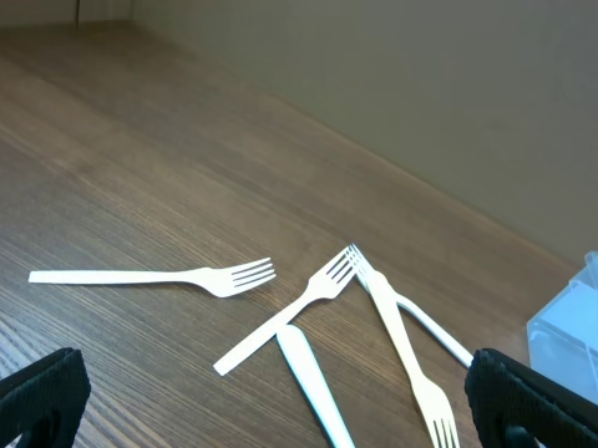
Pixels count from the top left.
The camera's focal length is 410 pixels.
- depth of the spot at (447, 382): 13.0 inches
- farther from lens, the spot at (307, 242) or the spot at (353, 123): the spot at (353, 123)
- range to the spot at (155, 112): 18.7 inches
- the spot at (85, 40) distance from the spot at (593, 366): 26.8 inches
- straight-line distance the spot at (542, 424) to the spot at (155, 112): 19.2 inches
- nearer of the spot at (85, 40) and the spot at (542, 424): the spot at (542, 424)
